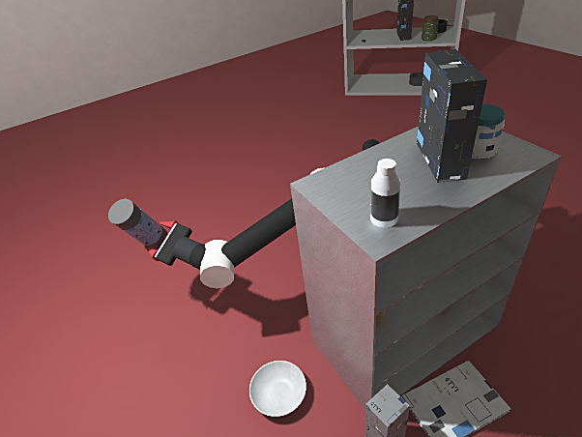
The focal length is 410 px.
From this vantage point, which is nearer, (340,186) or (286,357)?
(340,186)

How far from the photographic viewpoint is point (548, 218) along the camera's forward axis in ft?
5.161

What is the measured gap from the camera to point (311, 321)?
1.202 meters

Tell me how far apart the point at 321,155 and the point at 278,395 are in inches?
49.97

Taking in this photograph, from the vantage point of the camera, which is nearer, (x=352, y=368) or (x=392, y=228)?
(x=392, y=228)

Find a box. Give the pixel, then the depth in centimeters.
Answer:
[450, 113], 73.5 centimeters

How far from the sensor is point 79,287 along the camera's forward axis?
1.578 m

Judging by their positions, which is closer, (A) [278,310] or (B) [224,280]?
(B) [224,280]

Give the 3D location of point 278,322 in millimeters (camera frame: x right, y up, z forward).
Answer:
(-40, -346, 1352)

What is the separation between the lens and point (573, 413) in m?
1.042

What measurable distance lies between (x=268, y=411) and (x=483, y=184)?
0.806m

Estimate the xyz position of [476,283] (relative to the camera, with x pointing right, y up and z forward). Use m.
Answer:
(0.457, -0.161, 1.004)

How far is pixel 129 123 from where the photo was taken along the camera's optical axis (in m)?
2.656

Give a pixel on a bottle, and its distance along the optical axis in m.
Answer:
(385, 194), 0.704 m

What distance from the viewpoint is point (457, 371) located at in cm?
114.2

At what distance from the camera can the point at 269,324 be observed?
4.432 feet

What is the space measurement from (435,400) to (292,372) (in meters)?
0.397

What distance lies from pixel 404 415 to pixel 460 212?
0.482m

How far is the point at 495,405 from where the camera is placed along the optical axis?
3.489 ft

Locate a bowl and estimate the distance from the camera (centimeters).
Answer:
(277, 388), 117.7 centimeters
